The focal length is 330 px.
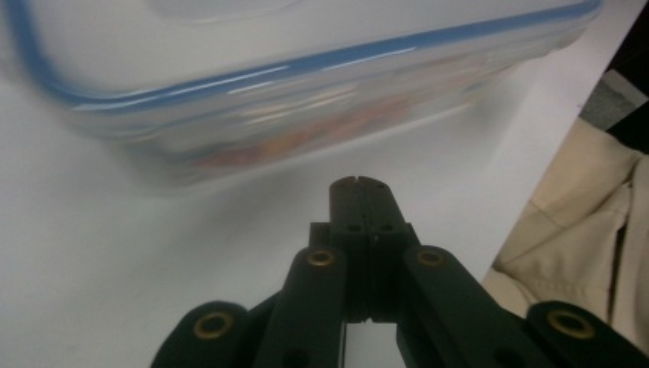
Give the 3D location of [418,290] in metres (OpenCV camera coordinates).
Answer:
(0.018, 0.020, 0.063)

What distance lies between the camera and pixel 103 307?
11.3cm

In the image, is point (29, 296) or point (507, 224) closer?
point (29, 296)

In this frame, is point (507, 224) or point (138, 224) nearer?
point (138, 224)

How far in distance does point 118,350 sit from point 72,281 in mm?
29

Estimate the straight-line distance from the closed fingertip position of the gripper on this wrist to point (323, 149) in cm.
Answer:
5.1

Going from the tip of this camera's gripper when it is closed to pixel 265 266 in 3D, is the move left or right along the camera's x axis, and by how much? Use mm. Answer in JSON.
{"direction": "left", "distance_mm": 33}

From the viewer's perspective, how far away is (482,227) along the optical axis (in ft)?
0.546

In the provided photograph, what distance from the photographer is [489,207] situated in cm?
17.1

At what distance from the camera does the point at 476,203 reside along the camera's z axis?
170mm

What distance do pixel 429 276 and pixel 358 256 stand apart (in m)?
0.019

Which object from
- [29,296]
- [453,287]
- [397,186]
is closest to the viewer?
[453,287]

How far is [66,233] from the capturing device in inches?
4.64

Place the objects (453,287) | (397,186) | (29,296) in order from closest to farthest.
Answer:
(453,287) < (29,296) < (397,186)

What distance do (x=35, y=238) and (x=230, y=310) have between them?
9.9 centimetres

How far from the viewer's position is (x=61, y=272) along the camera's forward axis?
114mm

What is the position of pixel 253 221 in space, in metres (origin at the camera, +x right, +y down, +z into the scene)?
(-0.030, 0.015, 0.137)

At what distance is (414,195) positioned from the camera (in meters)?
0.161

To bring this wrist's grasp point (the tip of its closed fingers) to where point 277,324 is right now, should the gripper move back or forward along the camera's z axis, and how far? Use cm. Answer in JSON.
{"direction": "back", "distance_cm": 5.8}

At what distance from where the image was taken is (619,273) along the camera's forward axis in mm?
277

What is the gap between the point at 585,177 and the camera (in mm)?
327

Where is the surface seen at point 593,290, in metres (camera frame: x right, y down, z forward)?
(0.227, 0.090, 0.279)

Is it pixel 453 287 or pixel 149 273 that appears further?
pixel 149 273

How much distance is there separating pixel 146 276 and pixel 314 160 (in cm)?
8.2

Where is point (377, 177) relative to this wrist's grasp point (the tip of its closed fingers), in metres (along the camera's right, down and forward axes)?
(0.016, -0.011, 0.047)

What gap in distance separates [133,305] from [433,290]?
0.345ft

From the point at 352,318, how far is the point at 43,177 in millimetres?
123
